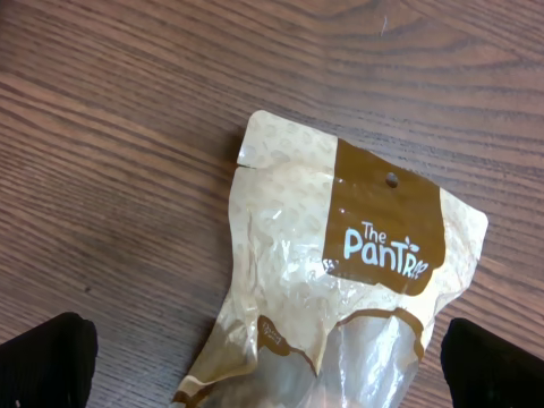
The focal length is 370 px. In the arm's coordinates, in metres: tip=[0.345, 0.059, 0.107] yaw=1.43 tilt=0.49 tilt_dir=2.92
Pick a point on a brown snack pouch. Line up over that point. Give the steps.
Brown snack pouch: pixel (342, 272)
Spot straight below the gripper: (256, 287)
Offset right in the image ≈ 0.036 m
Offset up in the image ≈ 0.008 m
Image right, in the arm's axes = (cos(yaw), sin(yaw)) = (cos(1.43), sin(1.43)) = (0.140, 0.990)
Image up, in the arm's axes = (-sin(yaw), cos(yaw)) = (-0.990, 0.140)
Move = offset right · image right + offset up · image up = 0.036 · (0.140, 0.990) + 0.008 · (-0.990, 0.140) = (-0.003, 0.037) m
New position = tip + move = (0.345, 0.059) + (-0.003, 0.037) = (0.342, 0.096) m
Distance to move = √((-0.003)² + 0.037²) = 0.037 m
Lined up before the move (within 0.02 m)? 0.037 ≥ 0.02, so no
